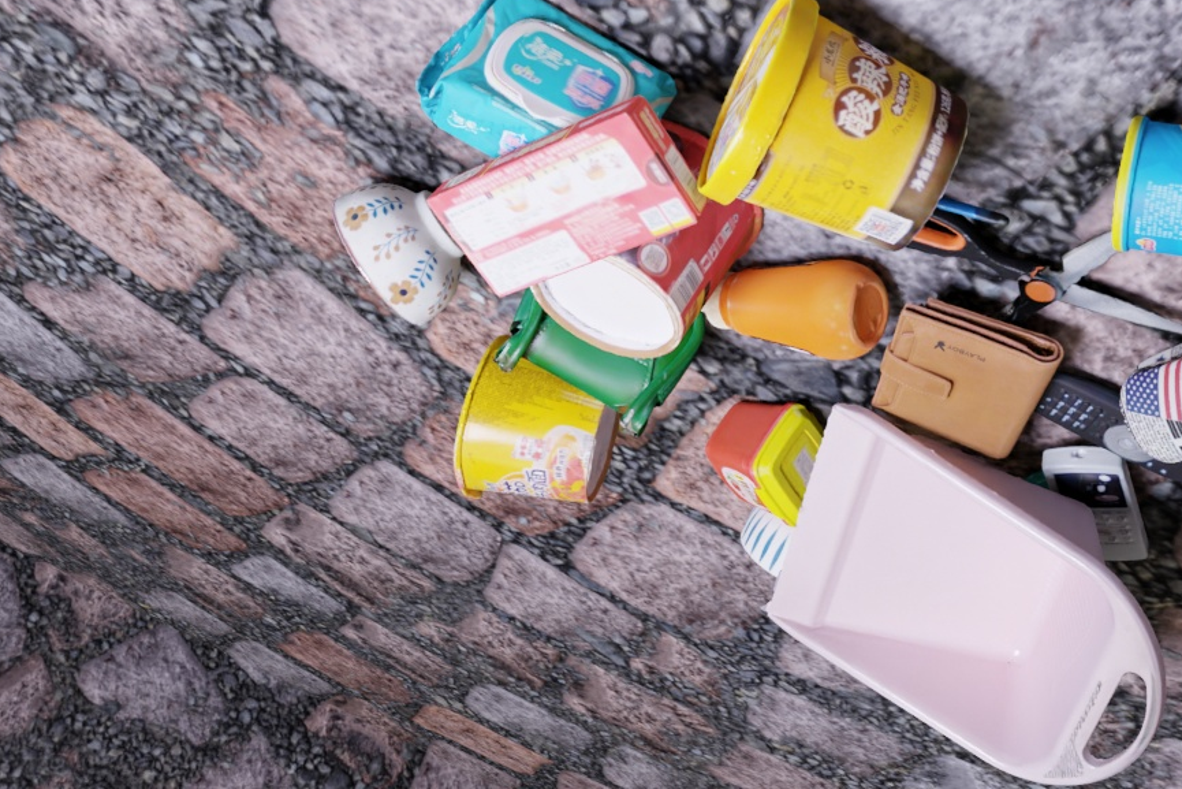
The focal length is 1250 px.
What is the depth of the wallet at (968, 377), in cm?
84.6
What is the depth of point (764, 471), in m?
0.98
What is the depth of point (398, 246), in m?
0.92
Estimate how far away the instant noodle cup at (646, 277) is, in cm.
82.2
